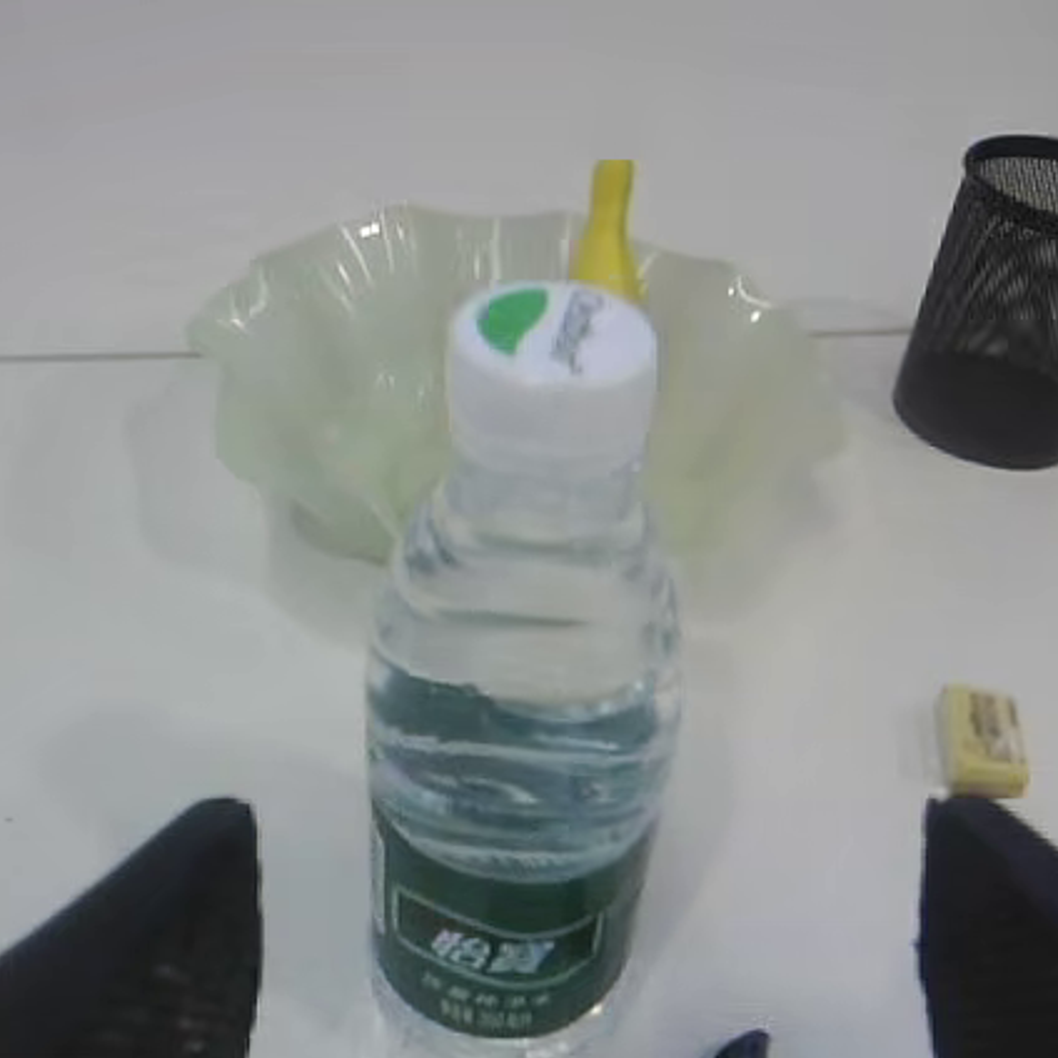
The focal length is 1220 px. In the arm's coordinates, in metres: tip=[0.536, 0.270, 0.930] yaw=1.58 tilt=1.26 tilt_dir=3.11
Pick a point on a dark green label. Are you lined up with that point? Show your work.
Dark green label: pixel (512, 929)
Going straight down, the gripper lands: below the image
Gap right in the image ≈ 0.000 m
Gap up in the image ≈ 0.062 m
Image right, in the arm's axes = (cos(yaw), sin(yaw)) = (cos(1.58), sin(1.58)) = (-0.009, 1.000)
Image up, in the arm's axes = (-sin(yaw), cos(yaw)) = (-1.000, -0.009)
Move = gap right × image right + gap up × image up = 0.000 × (-0.009, 1.000) + 0.062 × (-1.000, -0.009) = (-0.062, -0.001) m
New position = tip + move = (0.536, 0.270) + (-0.062, -0.001) = (0.474, 0.269) m
Length of the move = √((-0.062)² + (-0.001)²) = 0.062 m
Lined up (within 0.02 m)? 0.062 ≥ 0.02, so no
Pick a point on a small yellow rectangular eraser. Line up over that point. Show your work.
Small yellow rectangular eraser: pixel (984, 739)
Going straight down, the gripper lands: below the image
Gap right in the image ≈ 0.138 m
Gap up in the image ≈ 0.174 m
Image right, in the arm's axes = (cos(yaw), sin(yaw)) = (cos(1.58), sin(1.58)) = (-0.009, 1.000)
Image up, in the arm's axes = (-sin(yaw), cos(yaw)) = (-1.000, -0.009)
Move = gap right × image right + gap up × image up = 0.138 × (-0.009, 1.000) + 0.174 × (-1.000, -0.009) = (-0.175, 0.136) m
New position = tip + move = (0.536, 0.270) + (-0.175, 0.136) = (0.361, 0.406) m
Length of the move = √((-0.175)² + 0.136²) = 0.222 m
Lined up before the move (within 0.02 m)? 0.222 ≥ 0.02, so no
